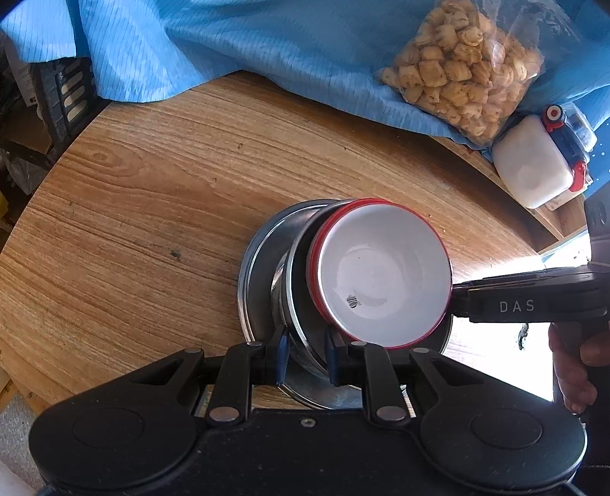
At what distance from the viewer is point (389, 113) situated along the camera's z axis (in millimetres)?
280

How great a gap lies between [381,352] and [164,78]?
0.328m

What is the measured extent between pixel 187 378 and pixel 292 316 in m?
0.077

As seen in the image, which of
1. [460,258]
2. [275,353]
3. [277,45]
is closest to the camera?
[275,353]

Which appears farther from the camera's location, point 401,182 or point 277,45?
point 401,182

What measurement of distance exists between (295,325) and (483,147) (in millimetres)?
344

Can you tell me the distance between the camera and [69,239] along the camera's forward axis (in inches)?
6.62

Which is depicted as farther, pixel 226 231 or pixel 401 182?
pixel 401 182

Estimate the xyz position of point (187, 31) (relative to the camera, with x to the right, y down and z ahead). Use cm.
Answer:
(-13.7, -26.1, 22.2)

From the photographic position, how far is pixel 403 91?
0.270 metres

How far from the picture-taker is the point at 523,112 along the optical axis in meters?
0.255

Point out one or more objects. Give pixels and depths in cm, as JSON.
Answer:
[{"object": "white enamel bowl", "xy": [381, 275], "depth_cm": 17.5}, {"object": "wide steel plate", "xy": [248, 267], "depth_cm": 18.3}, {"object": "steel bowl", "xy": [296, 305], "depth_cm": 14.8}]

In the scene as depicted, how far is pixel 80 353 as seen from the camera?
145 millimetres

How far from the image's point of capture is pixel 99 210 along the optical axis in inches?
7.37

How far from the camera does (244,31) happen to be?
23.8cm

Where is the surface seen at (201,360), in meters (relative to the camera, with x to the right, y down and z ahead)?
(-0.037, 0.034, 0.090)

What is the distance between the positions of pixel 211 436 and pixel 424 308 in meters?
0.145

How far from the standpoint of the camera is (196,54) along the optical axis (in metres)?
0.251
